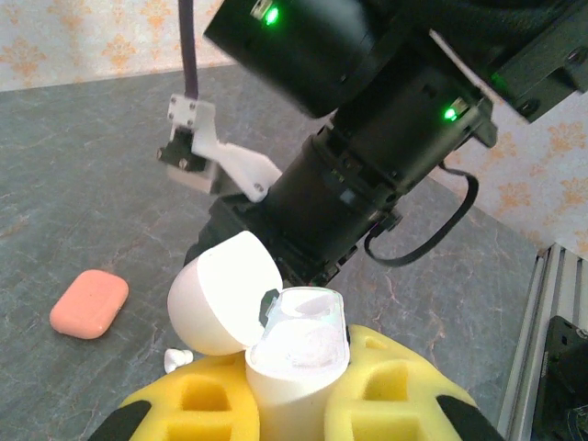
Input: How far does the camera sit from the spot at 504,354? Round it.
Output: 41 cm.
Input: How far off is the open white case at 296,354 from whoever took this picture? Round it.
Output: 7 cm.
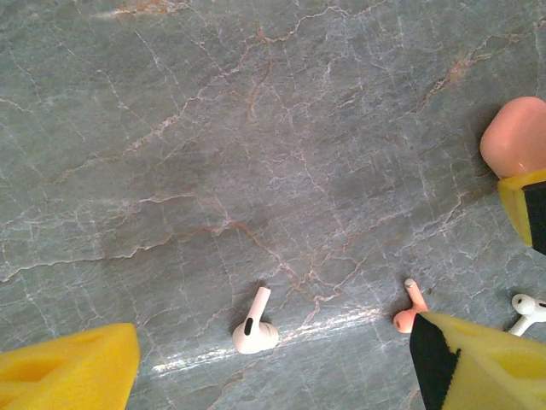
Input: How far does the camera sit from the spot at 38,388? Round it.
Output: 6 cm.
Input: How far off is the white earbud at 254,325 from whoever took this picture? Round it.
Output: 16 cm.
